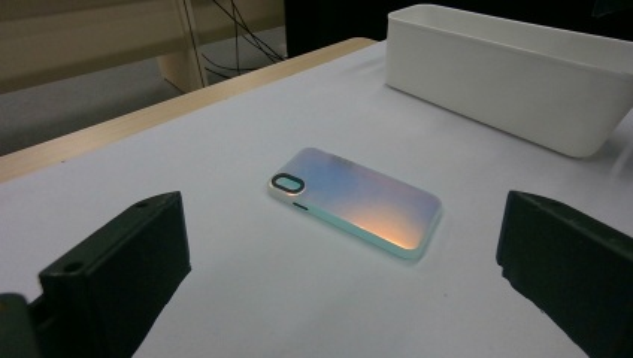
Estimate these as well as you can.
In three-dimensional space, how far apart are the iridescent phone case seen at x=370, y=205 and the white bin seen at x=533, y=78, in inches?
Just about 8.4 inches.
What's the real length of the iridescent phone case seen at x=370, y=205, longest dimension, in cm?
I'd put the iridescent phone case seen at x=370, y=205 at 14.8 centimeters.
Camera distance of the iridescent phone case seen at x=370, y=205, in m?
The camera is 0.285 meters from the iridescent phone case seen at x=370, y=205.
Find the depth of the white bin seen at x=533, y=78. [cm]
I'd estimate 32.3 centimeters.
